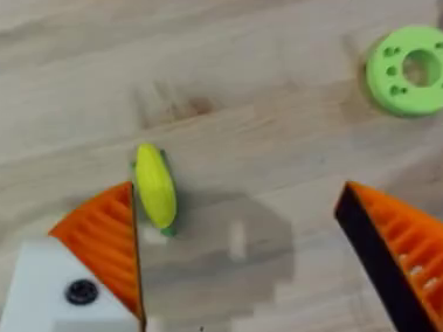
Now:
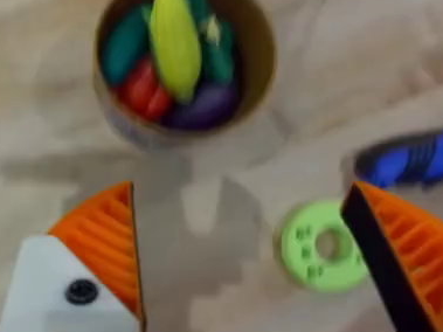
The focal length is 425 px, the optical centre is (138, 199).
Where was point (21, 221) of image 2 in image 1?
[138, 24]
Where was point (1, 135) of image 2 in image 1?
out of view
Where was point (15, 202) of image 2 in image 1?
[135, 8]
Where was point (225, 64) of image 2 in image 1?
out of view
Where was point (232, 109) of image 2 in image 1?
out of view
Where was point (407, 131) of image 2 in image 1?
out of view
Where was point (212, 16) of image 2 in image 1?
out of view
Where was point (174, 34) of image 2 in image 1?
out of view
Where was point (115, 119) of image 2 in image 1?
out of view
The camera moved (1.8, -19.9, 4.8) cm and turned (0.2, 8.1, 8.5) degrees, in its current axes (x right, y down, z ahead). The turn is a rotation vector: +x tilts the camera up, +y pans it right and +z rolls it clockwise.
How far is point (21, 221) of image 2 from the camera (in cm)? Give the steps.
Match in image 1: (138, 24)
Lens distortion: small
With the camera's turn undone = (138, 24) rotated by (-0.2, -8.1, -8.5) degrees = (52, 30)
Disparity in y = 30 − 221 = -191 px
Pixels from centre = 30 − 199 = -169 px
Depth = (focal length × move down − pixels from centre × move ahead) ÷ disparity = (425 × (-19.9) − (-169) × 4.8) ÷ (-191) = (-8457.5 − (-811.2)) ÷ (-191) = -7646.3 ÷ (-191) = 40.0 cm
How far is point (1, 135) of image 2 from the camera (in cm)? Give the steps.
Match in image 1: out of view, so can't triangulate
Depth by eye ≈ 40.9 cm
